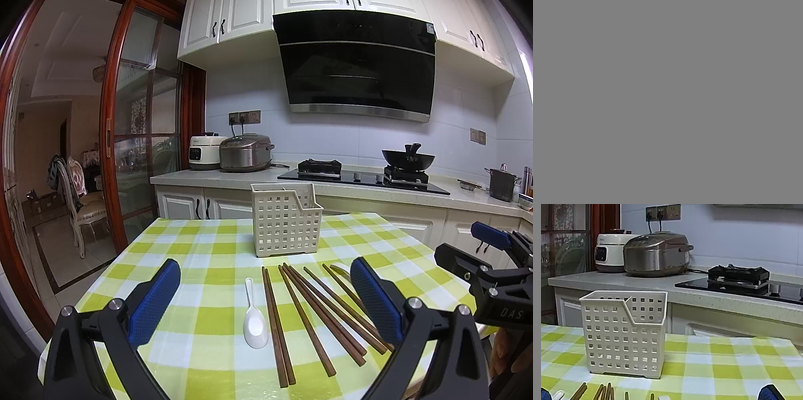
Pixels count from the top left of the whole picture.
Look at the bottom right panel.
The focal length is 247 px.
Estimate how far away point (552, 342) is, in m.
0.613
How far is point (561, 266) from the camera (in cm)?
150.2
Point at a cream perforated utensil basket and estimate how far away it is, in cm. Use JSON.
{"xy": [624, 336], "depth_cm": 43.2}
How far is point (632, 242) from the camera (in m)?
1.142
